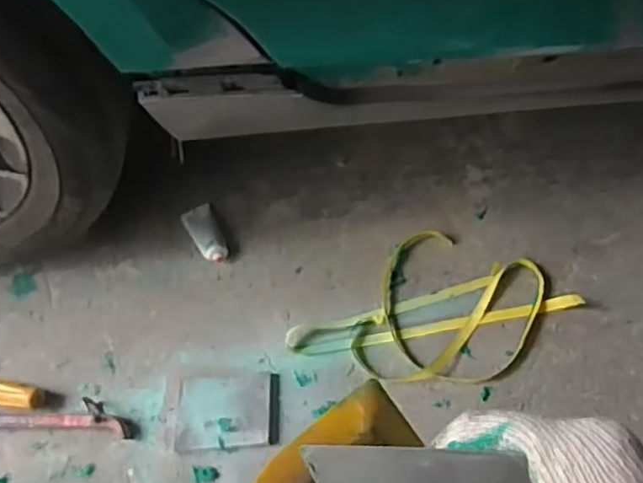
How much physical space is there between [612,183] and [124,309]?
0.711 meters

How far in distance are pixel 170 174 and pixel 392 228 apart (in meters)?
0.337

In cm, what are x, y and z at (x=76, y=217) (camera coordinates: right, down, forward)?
(-29.4, -2.5, 88.6)

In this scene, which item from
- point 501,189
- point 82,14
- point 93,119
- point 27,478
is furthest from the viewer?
point 501,189

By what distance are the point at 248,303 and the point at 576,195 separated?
0.499 meters

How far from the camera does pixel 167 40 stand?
2.088 ft

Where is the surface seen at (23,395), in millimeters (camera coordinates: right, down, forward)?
(-368, 199, 895)

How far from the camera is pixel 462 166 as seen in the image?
3.298ft

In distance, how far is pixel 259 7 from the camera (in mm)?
626

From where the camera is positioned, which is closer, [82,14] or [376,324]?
[82,14]

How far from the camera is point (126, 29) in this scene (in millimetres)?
631

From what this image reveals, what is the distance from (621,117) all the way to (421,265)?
37.7 cm

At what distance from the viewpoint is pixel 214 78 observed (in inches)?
27.73

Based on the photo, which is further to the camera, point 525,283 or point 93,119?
point 525,283

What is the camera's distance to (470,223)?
942 millimetres

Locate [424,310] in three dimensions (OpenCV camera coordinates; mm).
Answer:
(142, 95, 886)

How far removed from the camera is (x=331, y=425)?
0.226 m

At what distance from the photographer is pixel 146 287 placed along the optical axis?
0.978 m

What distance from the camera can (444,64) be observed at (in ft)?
2.225

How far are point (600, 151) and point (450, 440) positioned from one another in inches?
34.20

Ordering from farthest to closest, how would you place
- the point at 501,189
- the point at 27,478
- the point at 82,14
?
the point at 501,189, the point at 27,478, the point at 82,14

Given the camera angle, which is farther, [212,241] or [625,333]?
[212,241]

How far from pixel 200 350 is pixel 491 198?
464mm
